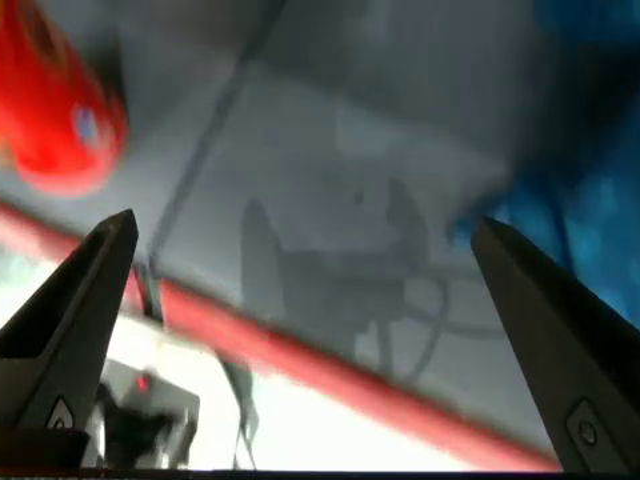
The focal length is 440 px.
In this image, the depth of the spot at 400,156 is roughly 256 mm.
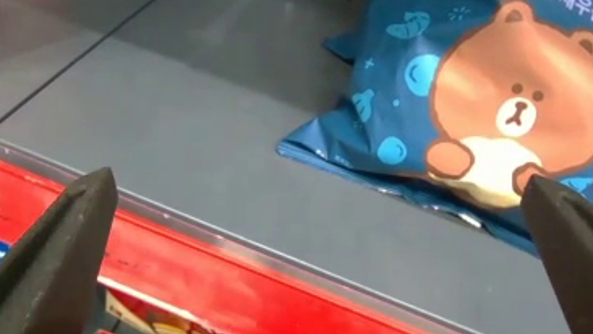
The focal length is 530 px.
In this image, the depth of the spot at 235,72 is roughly 375 mm.
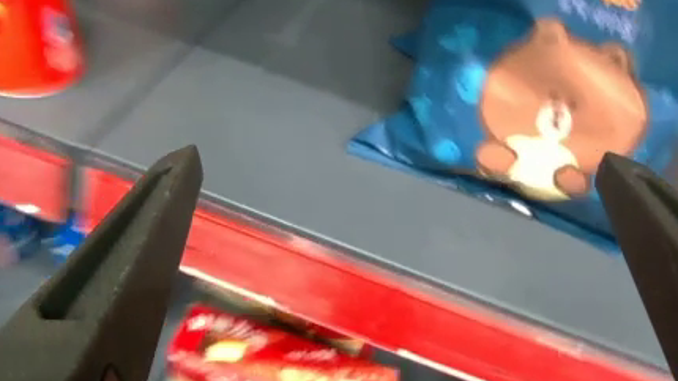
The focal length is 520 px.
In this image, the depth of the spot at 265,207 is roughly 304 mm.
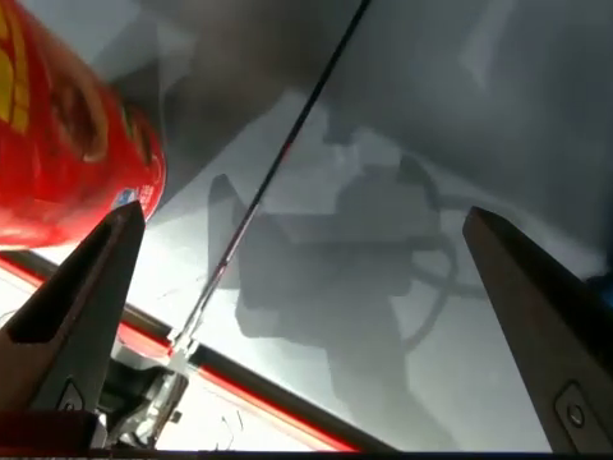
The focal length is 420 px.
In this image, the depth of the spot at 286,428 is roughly 197 mm.
